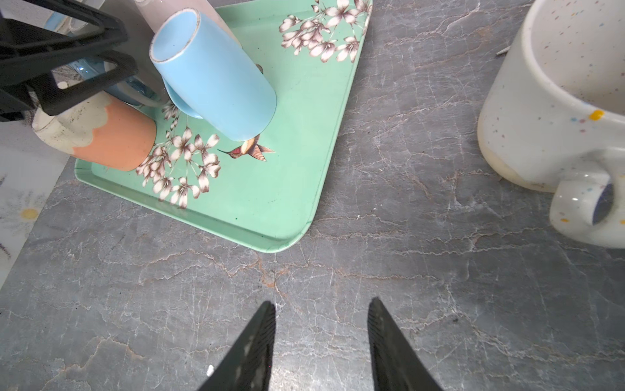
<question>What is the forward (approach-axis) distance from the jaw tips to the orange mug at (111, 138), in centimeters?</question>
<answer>22.5 cm.</answer>
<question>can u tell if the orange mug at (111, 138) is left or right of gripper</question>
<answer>Left.</answer>
